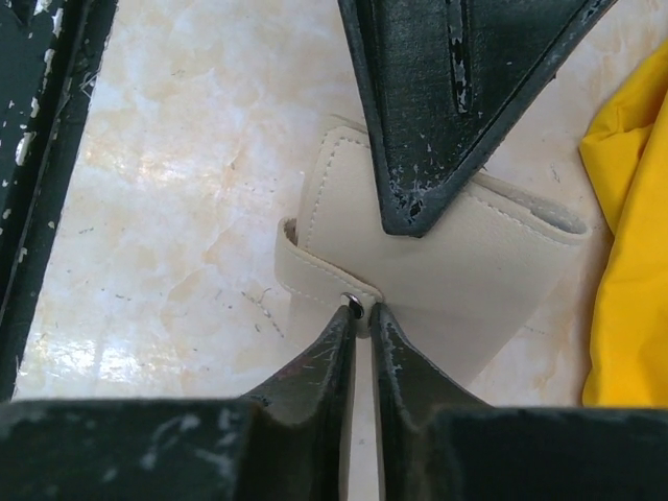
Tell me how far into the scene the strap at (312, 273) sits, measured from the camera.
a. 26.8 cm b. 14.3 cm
b
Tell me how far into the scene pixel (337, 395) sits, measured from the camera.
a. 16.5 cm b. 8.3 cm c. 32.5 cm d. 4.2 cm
b
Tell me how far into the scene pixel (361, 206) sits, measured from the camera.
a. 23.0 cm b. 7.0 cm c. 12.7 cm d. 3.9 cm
c
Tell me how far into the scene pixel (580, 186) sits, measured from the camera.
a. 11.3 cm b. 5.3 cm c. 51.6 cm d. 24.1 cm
d
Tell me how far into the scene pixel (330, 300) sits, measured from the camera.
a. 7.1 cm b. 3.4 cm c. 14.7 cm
c
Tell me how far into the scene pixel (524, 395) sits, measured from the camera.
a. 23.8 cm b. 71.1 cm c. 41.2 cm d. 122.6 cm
a
